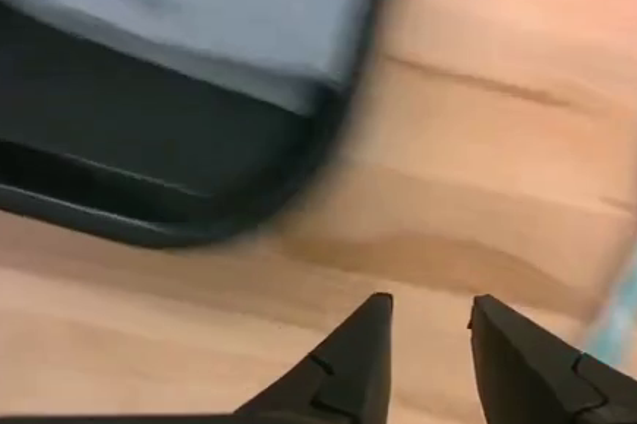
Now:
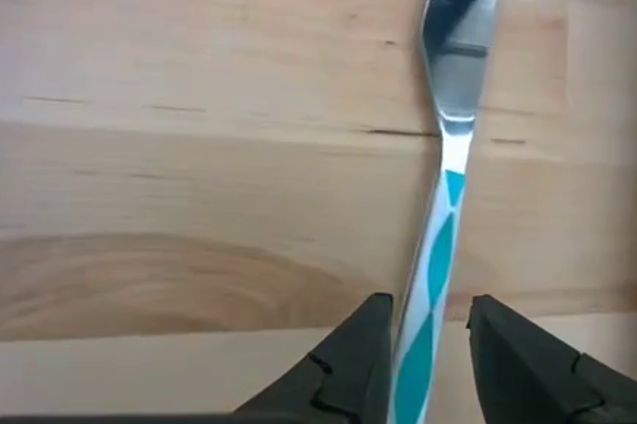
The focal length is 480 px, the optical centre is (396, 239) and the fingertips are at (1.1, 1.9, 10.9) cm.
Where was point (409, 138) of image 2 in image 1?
[631, 210]
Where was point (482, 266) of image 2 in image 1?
out of view
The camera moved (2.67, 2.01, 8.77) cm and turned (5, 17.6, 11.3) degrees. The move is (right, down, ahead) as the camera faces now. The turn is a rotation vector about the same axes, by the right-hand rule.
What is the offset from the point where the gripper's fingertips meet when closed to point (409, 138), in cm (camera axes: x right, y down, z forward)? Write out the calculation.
Same point in image 1: (631, 210)
Lens distortion: small
With the camera's turn undone = (631, 210) rotated by (-5, -17.6, -11.3) degrees = (463, 225)
Parallax in y = 225 - 138 = 87 px
Pixels from centre = 225 - 239 = -14 px
Depth = (focal length × move down - pixels from centre × move ahead) / parallax = (480 × 2.01 - (-14) × 8.77) / 87 = (964.8 - (-122.78)) / 87 = 1087.58 / 87 = 12.5 cm
Right of the camera = (x - centre x) × depth / focal length = (409 - 396) × 12.5 / 480 = 0.3 cm
Down from the camera = (y - centre y) × depth / focal length = (138 - 239) × 12.5 / 480 = -2.6 cm
Offset = (right, down, depth) - fingertips = (0.3, -2.6, 12.5) - (1.1, 1.9, 10.9) = (-0.8, -4.5, 1.6) cm
Between the fingers? no
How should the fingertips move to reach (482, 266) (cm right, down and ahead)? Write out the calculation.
Same point in image 1: out of view, so can't triangulate
Depth by eye ≈ 12.9 cm
Right of the camera = (x - centre x) × depth / focal length = (482 - 396) × 12.9 / 480 = 2.3 cm
Down from the camera = (y - centre y) × depth / focal length = (266 - 239) × 12.9 / 480 = 0.7 cm
Offset = (right, down, depth) - fingertips = (2.3, 0.7, 12.9) - (1.1, 1.9, 10.9) = (1.2, -1.2, 2.0) cm
Between the fingers? no
